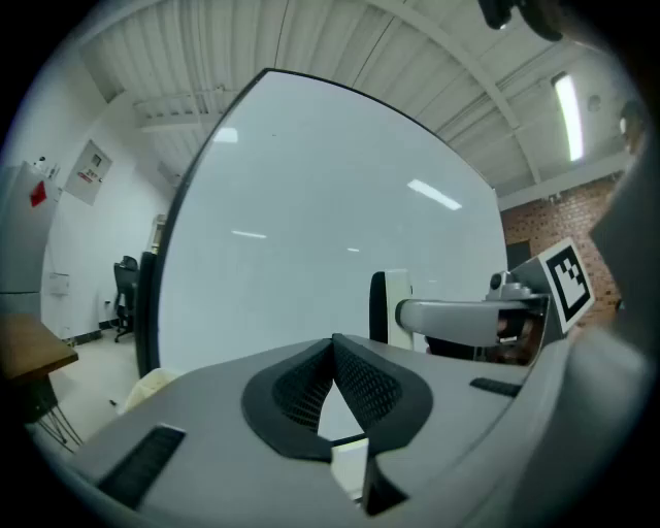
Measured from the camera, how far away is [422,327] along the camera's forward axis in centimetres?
11.0

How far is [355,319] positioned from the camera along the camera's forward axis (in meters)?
0.329

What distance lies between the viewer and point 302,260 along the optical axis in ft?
0.995

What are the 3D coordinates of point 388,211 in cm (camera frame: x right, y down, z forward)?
(14.9, -13.1, 37.0)

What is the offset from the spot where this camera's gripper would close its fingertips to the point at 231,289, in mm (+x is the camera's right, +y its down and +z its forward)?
(-192, -4, 153)

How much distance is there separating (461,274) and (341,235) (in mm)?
463

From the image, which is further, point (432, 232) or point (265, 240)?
point (432, 232)

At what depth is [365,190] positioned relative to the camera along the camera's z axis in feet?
1.165

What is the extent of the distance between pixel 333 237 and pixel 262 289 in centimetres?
17.6

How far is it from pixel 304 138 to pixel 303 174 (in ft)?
0.367

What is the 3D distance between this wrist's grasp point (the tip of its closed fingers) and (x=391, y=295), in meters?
0.060

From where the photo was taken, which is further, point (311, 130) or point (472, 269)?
point (472, 269)

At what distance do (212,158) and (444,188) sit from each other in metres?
0.716

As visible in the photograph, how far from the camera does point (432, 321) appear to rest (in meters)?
0.104

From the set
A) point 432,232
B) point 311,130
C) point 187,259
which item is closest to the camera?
point 187,259

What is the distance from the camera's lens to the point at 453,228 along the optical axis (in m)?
0.454

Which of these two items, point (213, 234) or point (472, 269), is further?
point (472, 269)

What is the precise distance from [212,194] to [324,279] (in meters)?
0.293

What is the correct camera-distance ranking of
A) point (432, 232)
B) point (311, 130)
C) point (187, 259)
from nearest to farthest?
point (187, 259) → point (311, 130) → point (432, 232)

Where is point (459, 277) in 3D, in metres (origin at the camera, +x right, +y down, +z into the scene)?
(0.448, 0.050, 0.445)

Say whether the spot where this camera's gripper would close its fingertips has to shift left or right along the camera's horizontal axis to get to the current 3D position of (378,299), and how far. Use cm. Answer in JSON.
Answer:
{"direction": "right", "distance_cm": 3.9}

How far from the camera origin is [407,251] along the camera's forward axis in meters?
0.381

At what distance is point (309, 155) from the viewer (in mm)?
322

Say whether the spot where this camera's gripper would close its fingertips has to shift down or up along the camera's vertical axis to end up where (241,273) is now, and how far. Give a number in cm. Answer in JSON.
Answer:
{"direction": "up", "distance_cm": 3.4}

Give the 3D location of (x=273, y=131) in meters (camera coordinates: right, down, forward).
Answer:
(-0.136, -0.322, 0.300)

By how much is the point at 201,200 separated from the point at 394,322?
1.275 feet

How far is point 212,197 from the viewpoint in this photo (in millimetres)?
260
